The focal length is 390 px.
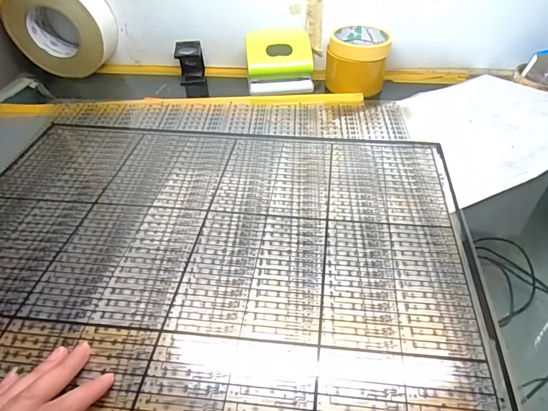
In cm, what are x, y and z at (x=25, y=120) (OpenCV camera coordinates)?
(-34.7, -11.9, 56.8)

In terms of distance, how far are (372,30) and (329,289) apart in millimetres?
448

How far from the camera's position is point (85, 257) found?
0.367m

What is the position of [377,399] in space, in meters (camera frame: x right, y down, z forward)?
(0.070, 0.131, 0.260)

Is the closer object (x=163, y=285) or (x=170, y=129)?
(x=163, y=285)

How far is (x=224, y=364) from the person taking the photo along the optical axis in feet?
0.932

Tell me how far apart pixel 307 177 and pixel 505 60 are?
1.404ft

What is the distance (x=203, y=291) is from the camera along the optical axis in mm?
333

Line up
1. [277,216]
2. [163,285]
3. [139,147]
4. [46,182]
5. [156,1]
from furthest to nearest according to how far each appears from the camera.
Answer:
[156,1] → [139,147] → [46,182] → [277,216] → [163,285]

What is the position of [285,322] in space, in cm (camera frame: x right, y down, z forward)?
(0.9, 9.2, 30.7)

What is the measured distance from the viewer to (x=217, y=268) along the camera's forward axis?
1.149 feet

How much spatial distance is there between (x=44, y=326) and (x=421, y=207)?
357 mm

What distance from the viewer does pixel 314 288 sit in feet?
1.081

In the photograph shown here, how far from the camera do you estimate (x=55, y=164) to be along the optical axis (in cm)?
48.3

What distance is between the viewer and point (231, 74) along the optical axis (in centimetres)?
68.6

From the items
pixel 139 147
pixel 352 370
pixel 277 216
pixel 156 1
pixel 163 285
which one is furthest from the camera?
pixel 156 1

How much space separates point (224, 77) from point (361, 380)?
22.18 inches

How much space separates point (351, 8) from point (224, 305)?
514 mm

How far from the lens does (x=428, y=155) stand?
1.528 feet

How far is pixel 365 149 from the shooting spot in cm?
48.0

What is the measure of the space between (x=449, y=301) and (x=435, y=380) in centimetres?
7.0

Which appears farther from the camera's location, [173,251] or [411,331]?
[173,251]

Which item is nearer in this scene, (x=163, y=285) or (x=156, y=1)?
(x=163, y=285)
